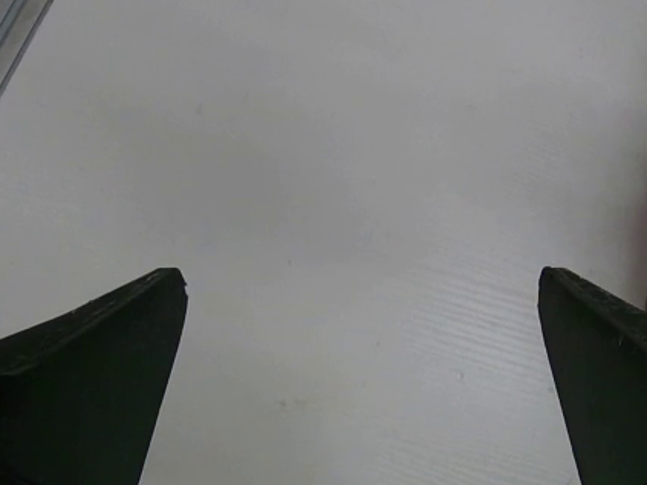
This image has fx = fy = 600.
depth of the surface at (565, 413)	5.0 inches
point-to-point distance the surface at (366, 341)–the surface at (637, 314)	8.4 inches
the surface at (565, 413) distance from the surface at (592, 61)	11.6 inches
